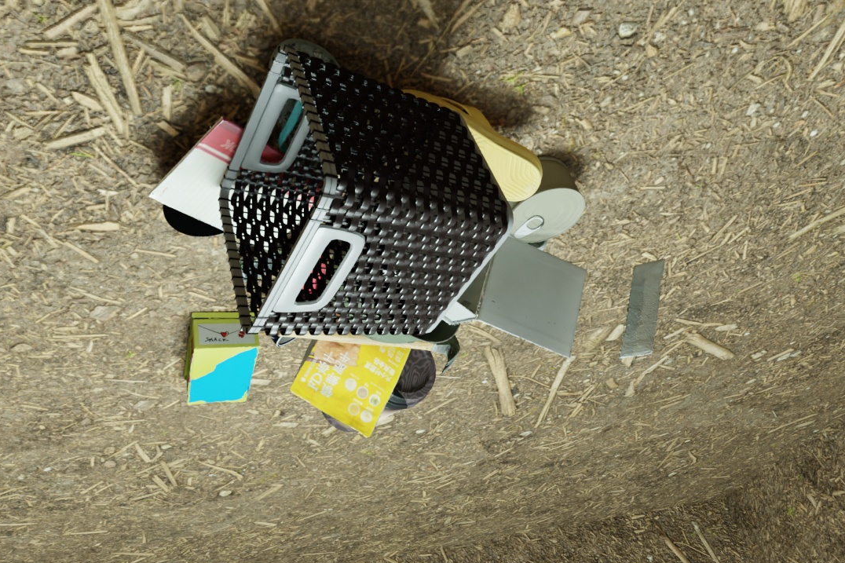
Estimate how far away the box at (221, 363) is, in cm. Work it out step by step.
Opposite edges: (221, 312), (221, 402)
True span parallel to the image plane ≈ 16.8 cm
Apparent span = 402 − 312 = 90 px
Focal length ≈ 720 px
Distance from the camera = focal length × true span / apparent span = 720 × 16.8 / 90 = 134.4 cm
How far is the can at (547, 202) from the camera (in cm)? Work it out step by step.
Opposite edges: (563, 163), (522, 241)
True span parallel to the image plane ≈ 14.3 cm
Apparent span = √((563 − 522)² + (241 − 163)²) = 88 px
Distance from the camera = focal length × true span / apparent span = 720 × 14.3 / 88 = 117.0 cm
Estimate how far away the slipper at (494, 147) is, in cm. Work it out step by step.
Opposite edges: (412, 89), (519, 202)
True span parallel to the image plane ≈ 21.6 cm
Apparent span = √((519 − 412)² + (202 − 89)²) = 156 px
Distance from the camera = focal length × true span / apparent span = 720 × 21.6 / 156 = 99.7 cm
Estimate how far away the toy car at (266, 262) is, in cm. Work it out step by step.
Opposite edges: (239, 249), (291, 249)
True span parallel to the image plane ≈ 8.5 cm
Apparent span = 291 − 239 = 52 px
Distance from the camera = focal length × true span / apparent span = 720 × 8.5 / 52 = 117.7 cm
